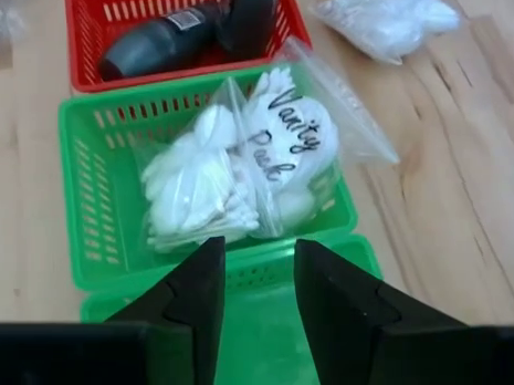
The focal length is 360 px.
[request] To lose sight of the green basket @ (113, 120) as quickly as possible by panning, which way should the camera go, left or right?
[reply] right
[request] After a quarter turn to the right, which edge would the green basket @ (113, 120) be closer to, the top or bottom?
[reply] top
